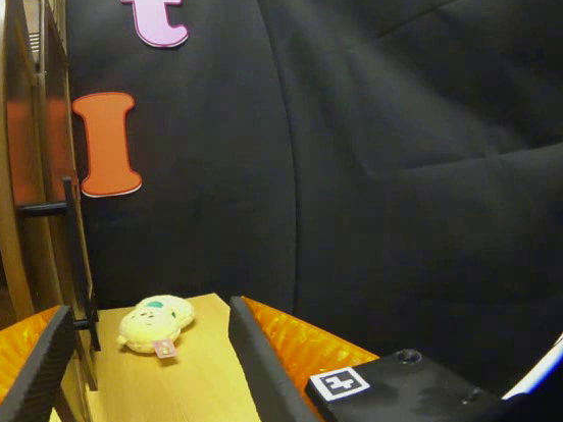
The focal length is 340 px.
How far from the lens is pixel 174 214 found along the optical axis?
91.5 centimetres

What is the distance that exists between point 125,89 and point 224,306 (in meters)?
0.761

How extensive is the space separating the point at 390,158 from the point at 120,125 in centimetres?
73.8

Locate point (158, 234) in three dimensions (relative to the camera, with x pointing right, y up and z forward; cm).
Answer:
(-35.3, -8.4, 90.3)

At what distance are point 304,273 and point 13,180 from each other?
0.969 metres

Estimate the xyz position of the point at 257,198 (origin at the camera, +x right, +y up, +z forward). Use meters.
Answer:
(-0.073, 0.044, 1.002)

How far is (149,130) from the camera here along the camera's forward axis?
0.840 meters

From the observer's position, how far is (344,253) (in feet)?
3.082

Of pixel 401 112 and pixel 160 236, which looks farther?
pixel 160 236

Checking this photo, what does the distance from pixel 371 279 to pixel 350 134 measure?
44.5cm

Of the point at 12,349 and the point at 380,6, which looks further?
the point at 380,6

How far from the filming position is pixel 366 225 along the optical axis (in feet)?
2.894

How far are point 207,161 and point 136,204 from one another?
25.5 cm

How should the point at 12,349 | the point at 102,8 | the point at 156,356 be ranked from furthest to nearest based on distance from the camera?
1. the point at 102,8
2. the point at 156,356
3. the point at 12,349

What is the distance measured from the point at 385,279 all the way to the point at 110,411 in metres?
0.717

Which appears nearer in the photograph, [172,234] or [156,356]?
[156,356]

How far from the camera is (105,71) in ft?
2.434

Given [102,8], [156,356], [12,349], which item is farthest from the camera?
[102,8]

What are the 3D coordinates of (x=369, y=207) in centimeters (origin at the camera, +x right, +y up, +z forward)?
(24.3, 0.4, 86.9)

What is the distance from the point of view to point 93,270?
0.830 meters

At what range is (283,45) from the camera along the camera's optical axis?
95.7 centimetres

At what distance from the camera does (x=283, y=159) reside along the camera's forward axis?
1.005 m

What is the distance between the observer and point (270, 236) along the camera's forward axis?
1021 millimetres
